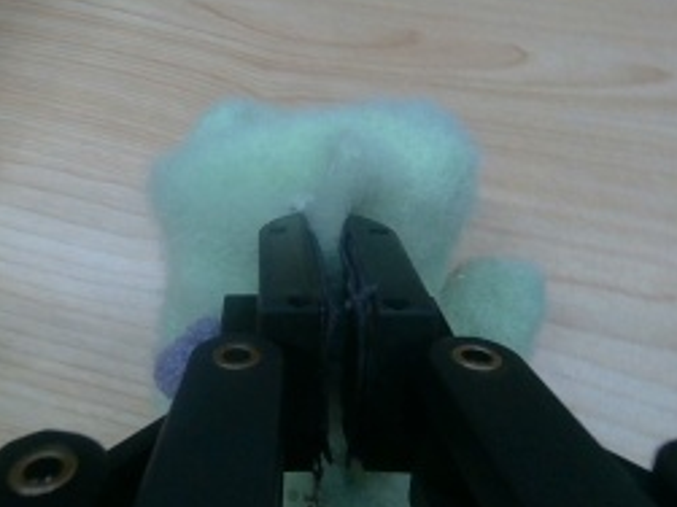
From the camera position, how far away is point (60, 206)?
192 millimetres

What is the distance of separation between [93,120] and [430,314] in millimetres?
182

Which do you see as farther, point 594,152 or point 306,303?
point 594,152

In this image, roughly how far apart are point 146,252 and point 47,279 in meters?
0.03

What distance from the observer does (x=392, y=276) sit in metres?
0.08

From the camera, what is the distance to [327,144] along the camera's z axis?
103 millimetres

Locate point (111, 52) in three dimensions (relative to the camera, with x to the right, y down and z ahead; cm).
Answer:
(-9.3, -8.2, 22.8)

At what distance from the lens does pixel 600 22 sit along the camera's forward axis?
0.24 metres

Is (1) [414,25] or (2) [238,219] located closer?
(2) [238,219]

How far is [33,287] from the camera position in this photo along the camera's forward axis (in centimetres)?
17.7

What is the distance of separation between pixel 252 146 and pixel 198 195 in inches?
0.51

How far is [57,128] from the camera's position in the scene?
8.19 inches

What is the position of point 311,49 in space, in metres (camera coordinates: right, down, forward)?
(-0.011, -0.081, 0.233)

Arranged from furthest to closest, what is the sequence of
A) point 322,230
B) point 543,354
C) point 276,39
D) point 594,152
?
point 276,39 → point 594,152 → point 543,354 → point 322,230

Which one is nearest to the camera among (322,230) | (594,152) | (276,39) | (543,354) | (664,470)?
(664,470)

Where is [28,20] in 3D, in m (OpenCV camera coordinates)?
(-0.134, -0.101, 0.236)

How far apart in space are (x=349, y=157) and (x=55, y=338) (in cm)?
11.8

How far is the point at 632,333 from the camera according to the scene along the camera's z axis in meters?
0.18

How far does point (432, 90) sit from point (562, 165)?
5.3 cm

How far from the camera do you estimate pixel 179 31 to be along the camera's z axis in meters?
0.23

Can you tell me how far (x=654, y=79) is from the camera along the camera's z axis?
23.1 centimetres

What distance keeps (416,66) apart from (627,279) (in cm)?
10.6

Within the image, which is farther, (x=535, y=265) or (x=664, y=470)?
(x=535, y=265)
